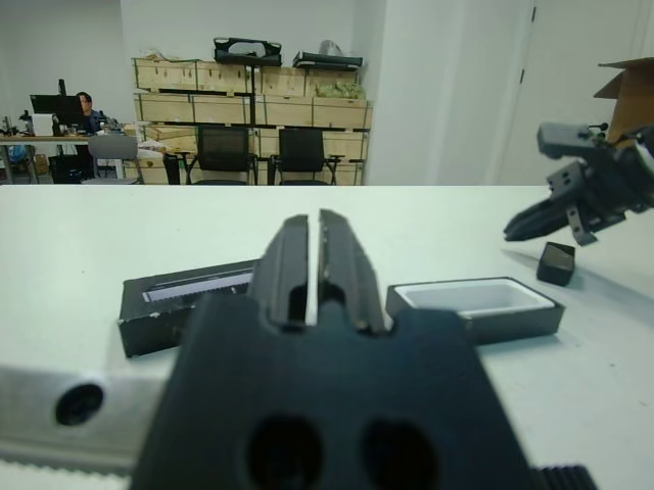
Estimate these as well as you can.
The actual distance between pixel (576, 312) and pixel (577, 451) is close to 15 centimeters.
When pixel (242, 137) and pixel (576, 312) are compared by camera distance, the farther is pixel (242, 137).
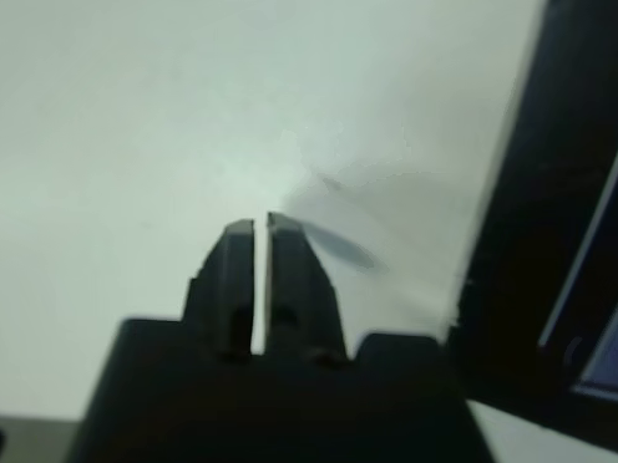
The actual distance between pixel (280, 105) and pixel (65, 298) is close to 20 centimeters.
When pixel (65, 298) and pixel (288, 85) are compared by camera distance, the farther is pixel (65, 298).
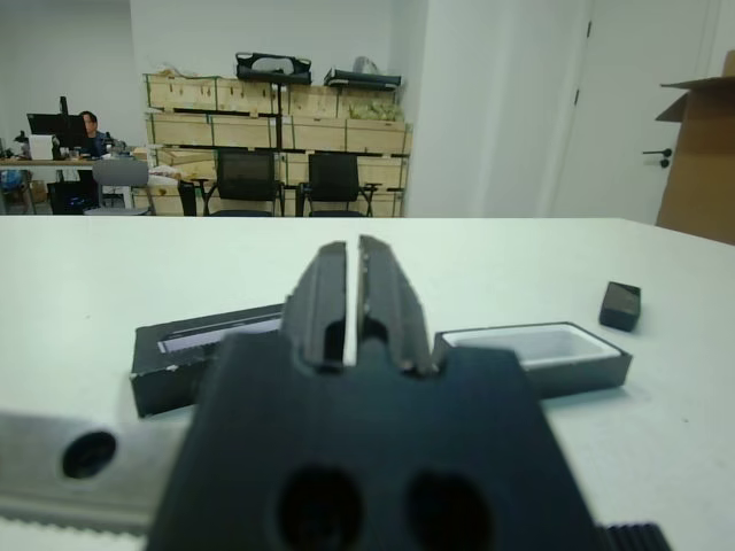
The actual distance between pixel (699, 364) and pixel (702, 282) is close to 25 centimeters.
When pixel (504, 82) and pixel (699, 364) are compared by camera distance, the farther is pixel (504, 82).
